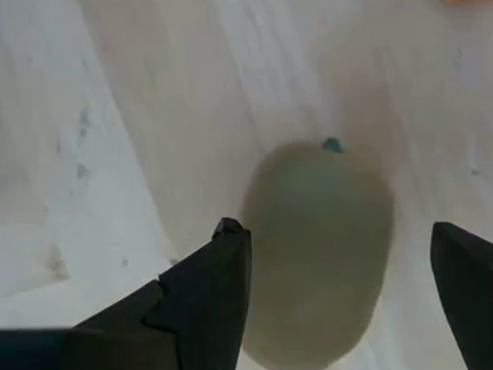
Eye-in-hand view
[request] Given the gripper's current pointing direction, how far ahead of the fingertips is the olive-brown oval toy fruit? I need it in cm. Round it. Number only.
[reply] 2
